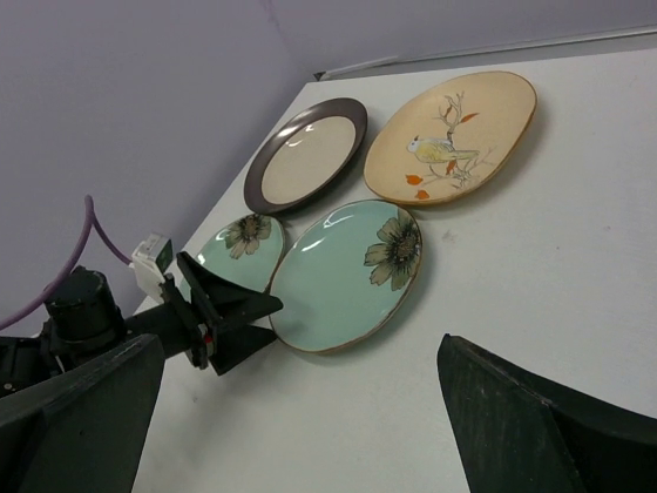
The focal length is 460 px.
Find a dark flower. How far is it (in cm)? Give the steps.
Position in the image: (393, 255)
Opposite edges: (376, 284), (415, 221)
Size in the image = sqrt((415 - 376)**2 + (284 - 221)**2) = 74 px
True size ~ 7.8 cm
Depth = focal length * true size / size in the image = 460 * 7.8 / 74 = 48.5 cm
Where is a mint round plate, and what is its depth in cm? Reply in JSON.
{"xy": [243, 252], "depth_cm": 68.3}
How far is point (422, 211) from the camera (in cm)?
51.7
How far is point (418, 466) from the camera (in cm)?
36.5
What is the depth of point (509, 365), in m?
0.111
